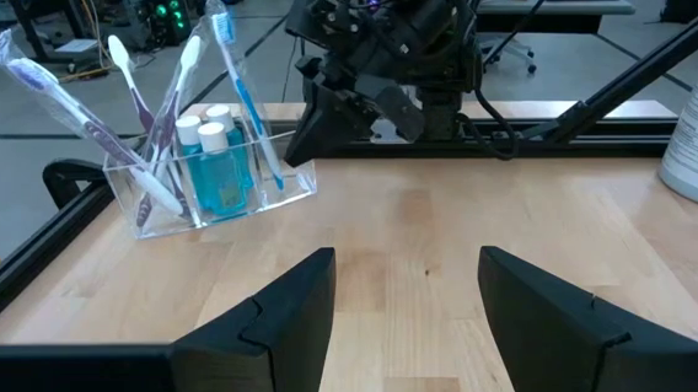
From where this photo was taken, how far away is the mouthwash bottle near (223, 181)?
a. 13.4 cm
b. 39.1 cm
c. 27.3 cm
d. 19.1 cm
b
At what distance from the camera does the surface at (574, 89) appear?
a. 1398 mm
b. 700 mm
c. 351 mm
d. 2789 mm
d
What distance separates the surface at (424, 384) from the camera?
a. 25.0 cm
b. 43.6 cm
a
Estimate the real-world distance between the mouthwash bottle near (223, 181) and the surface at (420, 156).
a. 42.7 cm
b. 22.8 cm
b
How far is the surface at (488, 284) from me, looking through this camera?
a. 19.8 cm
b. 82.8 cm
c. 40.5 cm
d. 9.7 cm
d
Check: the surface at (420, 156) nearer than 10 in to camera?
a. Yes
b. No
b
